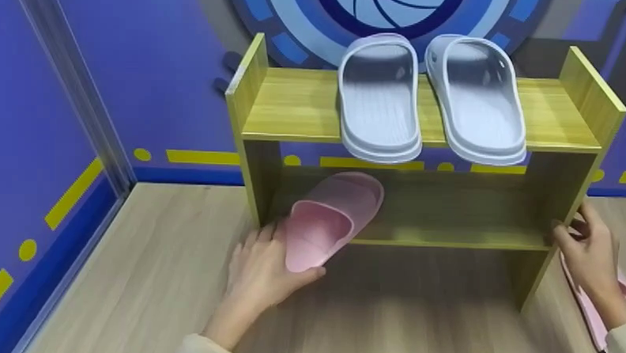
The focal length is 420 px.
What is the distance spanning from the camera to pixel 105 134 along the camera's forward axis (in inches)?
34.97

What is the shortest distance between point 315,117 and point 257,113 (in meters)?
0.069

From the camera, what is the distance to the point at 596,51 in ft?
2.117

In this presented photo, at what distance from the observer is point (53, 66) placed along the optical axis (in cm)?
77.6

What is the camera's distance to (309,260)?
0.539 meters

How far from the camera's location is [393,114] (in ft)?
1.499

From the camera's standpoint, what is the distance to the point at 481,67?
0.542 m

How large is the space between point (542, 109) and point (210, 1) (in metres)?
0.531

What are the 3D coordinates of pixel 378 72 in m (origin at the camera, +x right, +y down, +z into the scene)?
(0.086, -0.137, 0.537)

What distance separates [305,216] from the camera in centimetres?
58.9

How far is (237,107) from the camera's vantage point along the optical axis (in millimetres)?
466

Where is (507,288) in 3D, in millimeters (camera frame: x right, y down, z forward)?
(334, 193, 692)

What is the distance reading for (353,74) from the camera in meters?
0.539

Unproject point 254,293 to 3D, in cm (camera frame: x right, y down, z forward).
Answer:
(-5.9, 12.1, 45.7)
